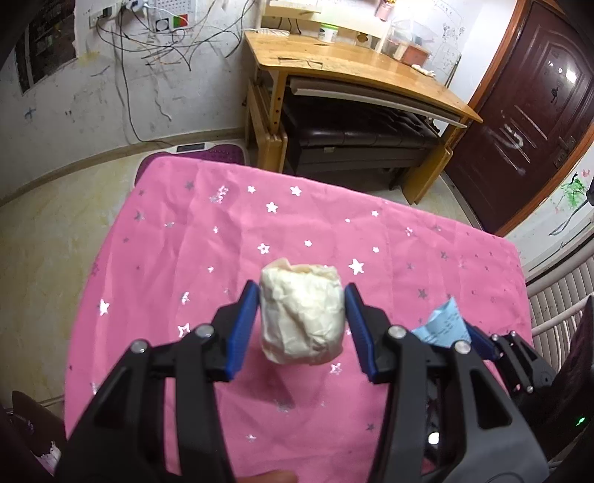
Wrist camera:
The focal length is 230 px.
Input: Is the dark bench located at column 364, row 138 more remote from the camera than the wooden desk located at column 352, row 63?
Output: Yes
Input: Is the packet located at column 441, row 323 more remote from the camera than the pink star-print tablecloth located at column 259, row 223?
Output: No
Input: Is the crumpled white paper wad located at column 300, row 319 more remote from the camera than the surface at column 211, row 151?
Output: No
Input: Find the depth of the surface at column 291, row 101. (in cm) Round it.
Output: Maybe 87 cm.
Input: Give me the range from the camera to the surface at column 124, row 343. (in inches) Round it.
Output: That's 5 in.
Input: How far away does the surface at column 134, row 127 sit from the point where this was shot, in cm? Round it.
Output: The camera is 103 cm from the surface at column 134, row 127.
